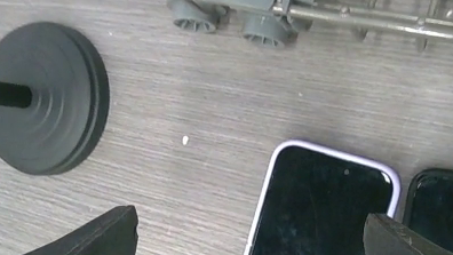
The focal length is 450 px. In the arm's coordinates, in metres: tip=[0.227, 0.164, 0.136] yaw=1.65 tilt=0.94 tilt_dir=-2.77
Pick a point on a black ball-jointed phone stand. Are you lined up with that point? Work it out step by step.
Black ball-jointed phone stand: at (42, 94)
Spot straight below the gripper: (323, 203)
Offset right in the image ≈ -0.195 m
Offset up in the image ≈ 0.070 m
Image right, in the arm's axes = (cos(yaw), sin(yaw)) = (cos(1.65), sin(1.65)) = (-0.079, 0.997)
Image up, in the arm's axes = (-sin(yaw), cos(yaw)) = (-0.997, -0.079)
Move = offset right × image right + offset up × image up = -0.195 × (-0.079, 0.997) + 0.070 × (-0.997, -0.079) = (-0.054, -0.200) m
Goal = tip + move = (0.227, 0.164) + (-0.054, -0.200) = (0.173, -0.036) m
Length of the move = √((-0.054)² + (-0.200)²) = 0.207 m
Lined up (within 0.02 m)? 0.207 ≥ 0.02, so no
